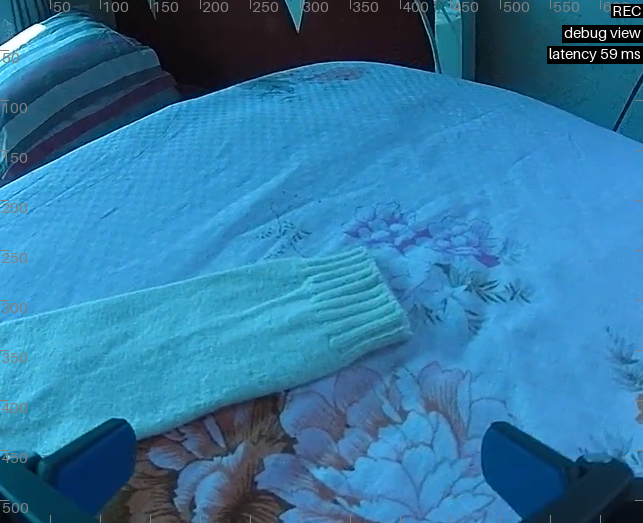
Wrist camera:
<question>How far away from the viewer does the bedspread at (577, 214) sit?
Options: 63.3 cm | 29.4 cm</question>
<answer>29.4 cm</answer>
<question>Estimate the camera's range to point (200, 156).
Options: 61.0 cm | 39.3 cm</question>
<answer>39.3 cm</answer>
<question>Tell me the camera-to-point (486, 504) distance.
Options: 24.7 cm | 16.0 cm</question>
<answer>16.0 cm</answer>
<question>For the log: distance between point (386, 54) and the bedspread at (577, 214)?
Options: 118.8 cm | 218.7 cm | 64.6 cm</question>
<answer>64.6 cm</answer>
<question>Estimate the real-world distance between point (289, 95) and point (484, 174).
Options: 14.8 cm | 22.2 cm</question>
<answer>22.2 cm</answer>
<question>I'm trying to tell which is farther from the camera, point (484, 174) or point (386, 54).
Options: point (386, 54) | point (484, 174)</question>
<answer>point (386, 54)</answer>
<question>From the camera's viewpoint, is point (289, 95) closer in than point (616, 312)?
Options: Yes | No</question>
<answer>No</answer>
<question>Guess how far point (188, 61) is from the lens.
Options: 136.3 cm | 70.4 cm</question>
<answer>136.3 cm</answer>
